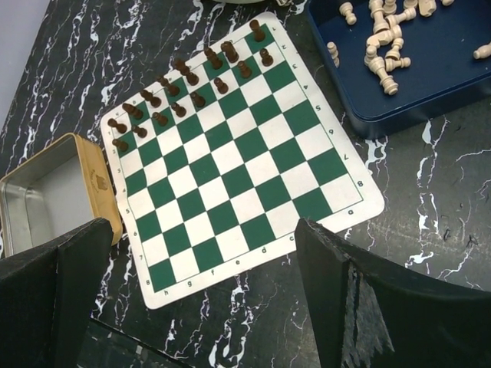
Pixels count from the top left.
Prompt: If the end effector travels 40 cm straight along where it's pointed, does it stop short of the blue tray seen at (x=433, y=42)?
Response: no

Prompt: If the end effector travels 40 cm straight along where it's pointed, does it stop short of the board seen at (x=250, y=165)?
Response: no

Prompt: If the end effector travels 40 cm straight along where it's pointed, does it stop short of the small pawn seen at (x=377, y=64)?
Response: no

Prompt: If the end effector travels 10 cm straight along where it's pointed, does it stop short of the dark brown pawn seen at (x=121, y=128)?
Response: yes

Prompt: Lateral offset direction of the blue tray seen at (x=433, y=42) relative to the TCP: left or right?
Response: right

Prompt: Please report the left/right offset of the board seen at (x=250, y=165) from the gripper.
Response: right: 2.1 in

